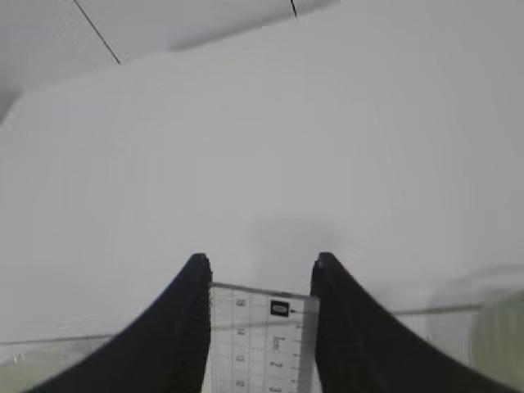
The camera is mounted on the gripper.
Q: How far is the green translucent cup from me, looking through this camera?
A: About 31.8 cm
